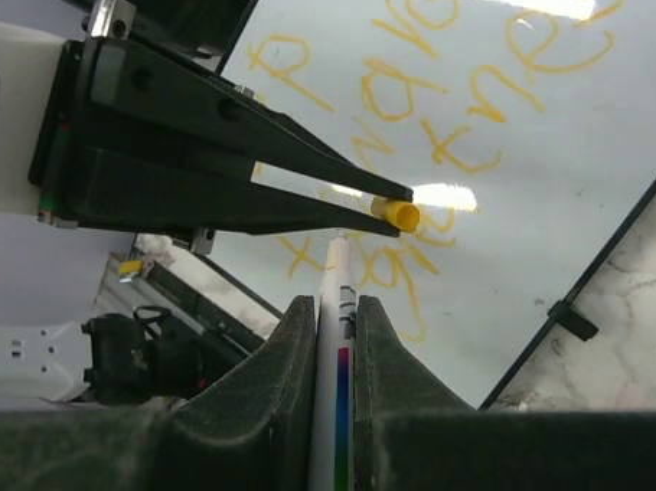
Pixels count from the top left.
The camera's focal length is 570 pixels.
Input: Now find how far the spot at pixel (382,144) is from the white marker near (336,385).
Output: 29.2 cm.
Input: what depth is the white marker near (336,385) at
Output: 11.4 cm.
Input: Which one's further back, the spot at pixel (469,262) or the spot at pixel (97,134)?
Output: The spot at pixel (469,262).
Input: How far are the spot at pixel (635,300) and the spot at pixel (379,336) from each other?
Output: 31.3 cm.
